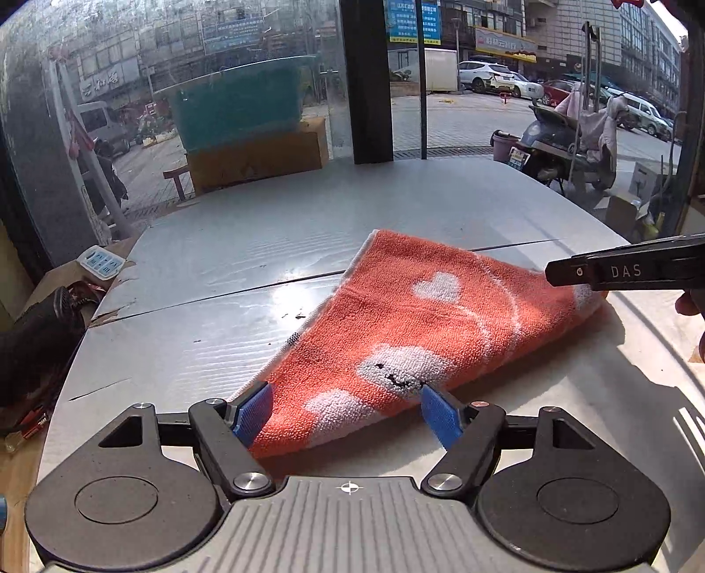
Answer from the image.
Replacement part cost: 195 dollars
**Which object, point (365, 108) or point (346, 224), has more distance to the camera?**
Point (365, 108)

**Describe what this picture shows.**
A gripper with blue fingertips faces an orange and white towel on a pale table, with a street and parked vehicles visible through the glass behind it.

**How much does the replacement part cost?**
The replacement part costs 195 dollars.

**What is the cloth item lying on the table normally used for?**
It is a towel, normally used for drying things or wiping them.

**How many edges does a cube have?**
A cube has 12 edges.

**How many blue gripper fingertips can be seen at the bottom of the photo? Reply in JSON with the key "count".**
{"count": 2}

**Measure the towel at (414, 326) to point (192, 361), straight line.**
6.5 in

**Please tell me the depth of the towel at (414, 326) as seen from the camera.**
8.5 in

